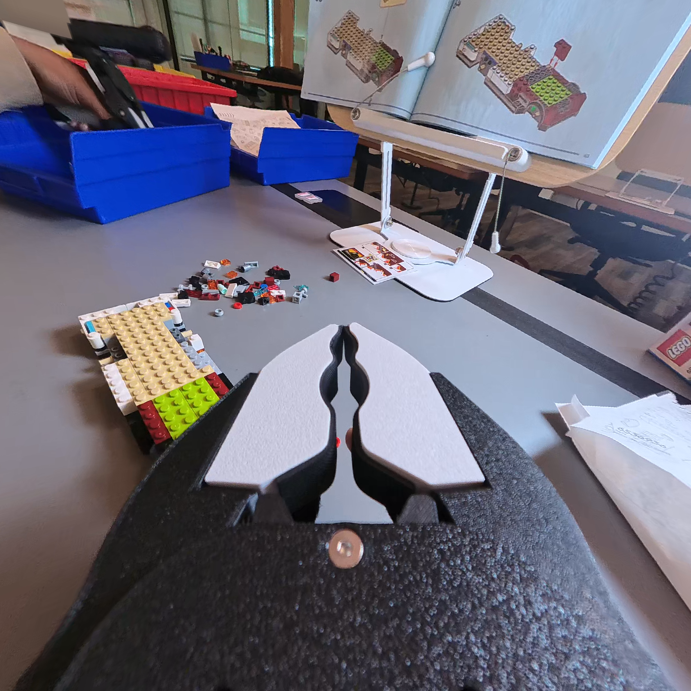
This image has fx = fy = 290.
Query: Give me the range from the camera to the point at (407, 17). (in centimetres)
Result: 29.2 centimetres
Query: Under 10 centimetres from the camera, the point at (136, 284)?
Result: No
Query: Find the distance between the point at (653, 386) and the camera. (in centimetres)
Result: 30.2 centimetres
Query: Ranking the point at (54, 311) and the point at (222, 82) by distance from the camera, which comes out farther?
Result: The point at (222, 82)
Query: Tell me the distance from the viewpoint to the point at (42, 600). (in centimetres)
Result: 12.6 centimetres
Query: i need the depth for the point at (682, 78)
(in centimetres)
Result: 96.0 centimetres
Query: what's the real distance the point at (653, 386) to the point at (136, 284)
(in centimetres)
Result: 54.7 centimetres
